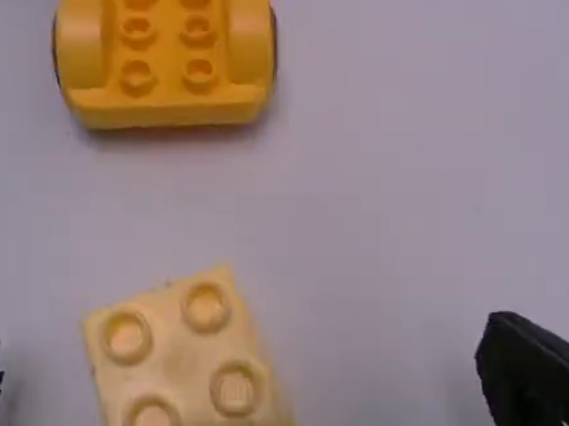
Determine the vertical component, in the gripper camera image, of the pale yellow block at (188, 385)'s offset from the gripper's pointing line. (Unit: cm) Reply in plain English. Relative to where the jaws point in the wrist view, the pale yellow block at (188, 385) is 0.6 cm down.
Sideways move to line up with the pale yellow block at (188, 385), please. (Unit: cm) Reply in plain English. The side-to-side move that centers the gripper on the pale yellow block at (188, 385) is 1.0 cm left.
